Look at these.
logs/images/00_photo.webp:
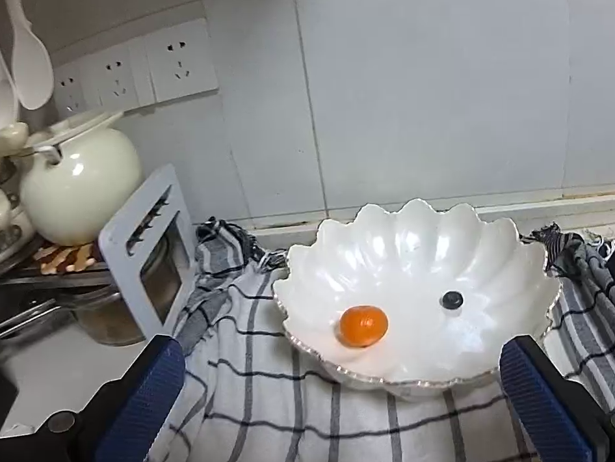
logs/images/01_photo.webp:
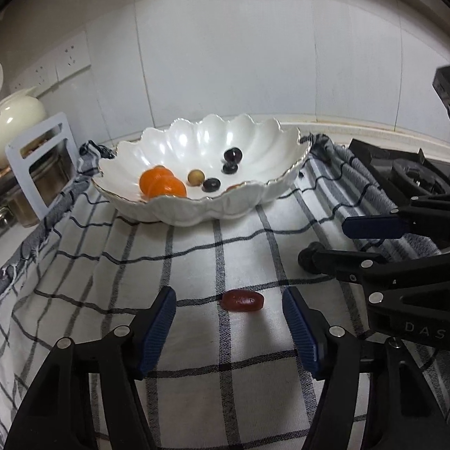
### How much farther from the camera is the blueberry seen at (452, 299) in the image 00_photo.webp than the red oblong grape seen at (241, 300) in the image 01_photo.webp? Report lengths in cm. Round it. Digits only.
26

